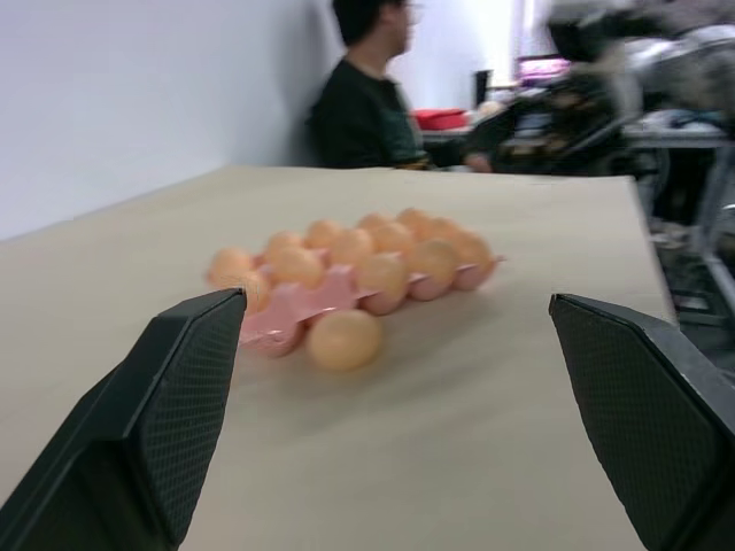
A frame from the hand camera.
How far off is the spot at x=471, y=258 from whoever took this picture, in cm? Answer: Approx. 36.2 centimeters.
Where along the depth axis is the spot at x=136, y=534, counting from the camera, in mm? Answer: Approx. 62 millimeters.
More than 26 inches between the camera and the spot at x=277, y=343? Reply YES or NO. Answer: NO.
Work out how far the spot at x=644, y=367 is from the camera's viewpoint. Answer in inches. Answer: Approx. 2.8 inches.
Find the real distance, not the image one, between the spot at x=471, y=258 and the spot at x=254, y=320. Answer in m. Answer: Approx. 0.173 meters.
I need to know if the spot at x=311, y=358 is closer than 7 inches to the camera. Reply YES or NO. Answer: NO.
